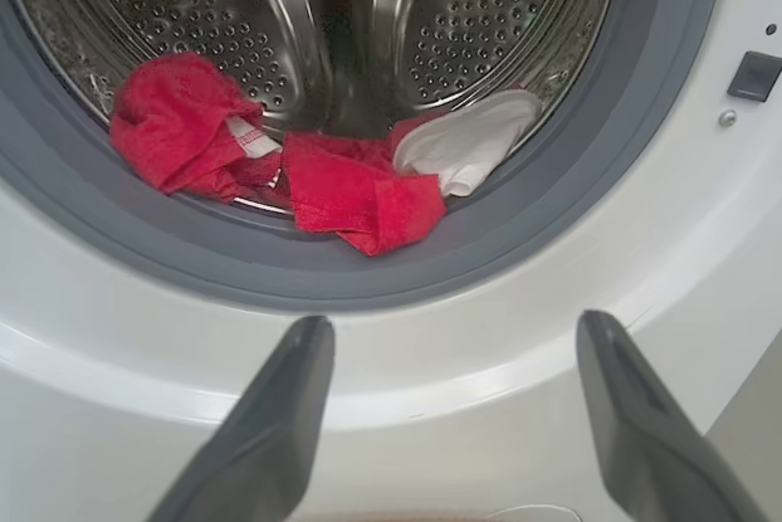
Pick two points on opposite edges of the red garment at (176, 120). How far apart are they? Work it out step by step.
Actual size ≈ 9.7 cm
Edge pixels: (128, 78), (254, 188)
Size in the image = √((254 - 128)² + (188 - 78)²) = 167 px
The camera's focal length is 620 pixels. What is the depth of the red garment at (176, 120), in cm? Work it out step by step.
Distance from the camera = focal length × actual size / size in the image = 620 × 9.7 / 167 = 36.0 cm
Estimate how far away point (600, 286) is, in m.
0.368
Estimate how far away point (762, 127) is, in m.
0.320
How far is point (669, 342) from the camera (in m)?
0.386
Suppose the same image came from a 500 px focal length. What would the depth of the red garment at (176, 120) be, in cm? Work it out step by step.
Distance from the camera = focal length × actual size / size in the image = 500 × 9.7 / 167 = 29.0 cm
